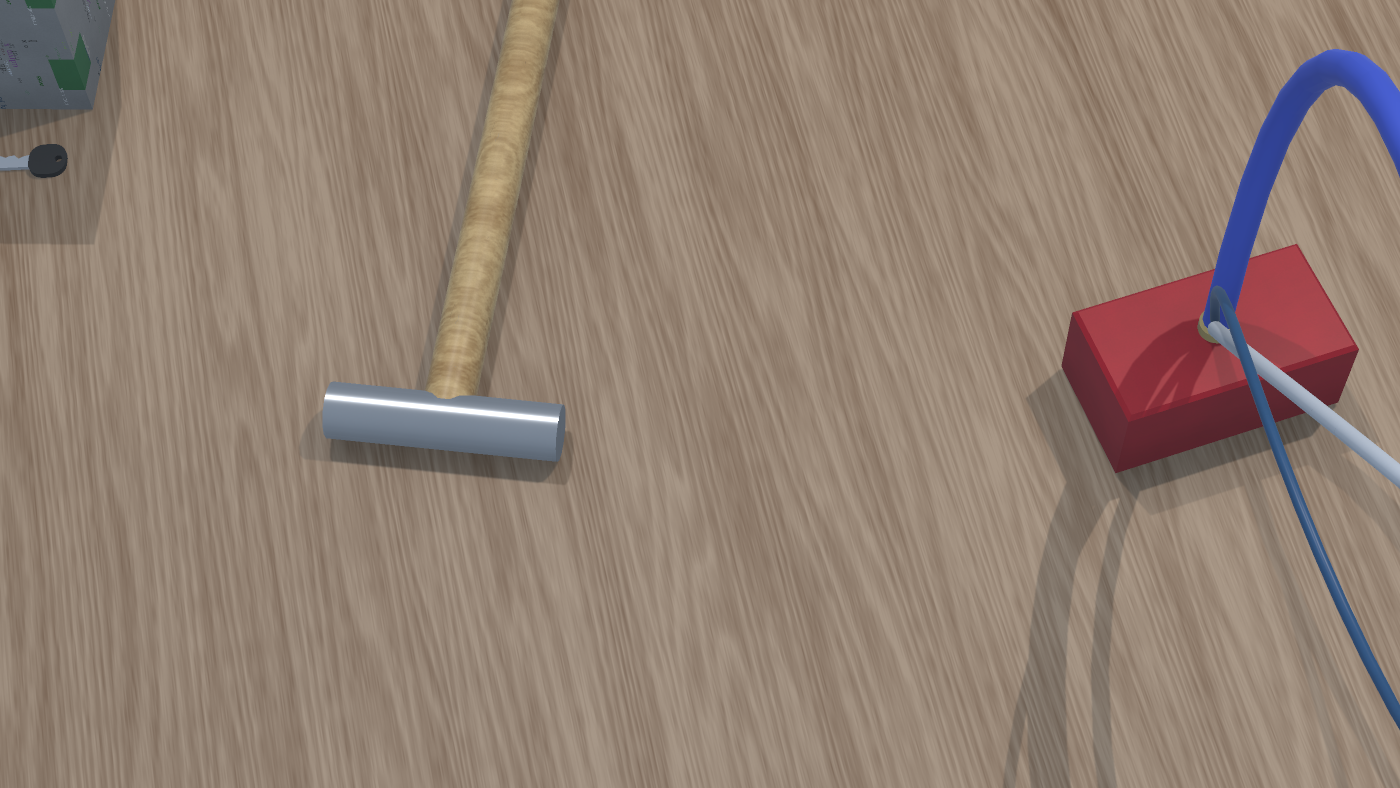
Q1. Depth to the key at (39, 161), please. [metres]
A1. Around 1.212 m.

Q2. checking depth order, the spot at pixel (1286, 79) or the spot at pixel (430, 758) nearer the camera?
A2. The spot at pixel (430, 758).

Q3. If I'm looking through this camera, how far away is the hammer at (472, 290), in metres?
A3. Around 1.137 m.

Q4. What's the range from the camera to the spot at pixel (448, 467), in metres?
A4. Around 1.115 m.

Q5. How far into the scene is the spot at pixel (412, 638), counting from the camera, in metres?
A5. Around 1.069 m.

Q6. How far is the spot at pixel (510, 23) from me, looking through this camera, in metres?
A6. Around 1.228 m.

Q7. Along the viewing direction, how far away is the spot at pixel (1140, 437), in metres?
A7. Around 1.081 m.

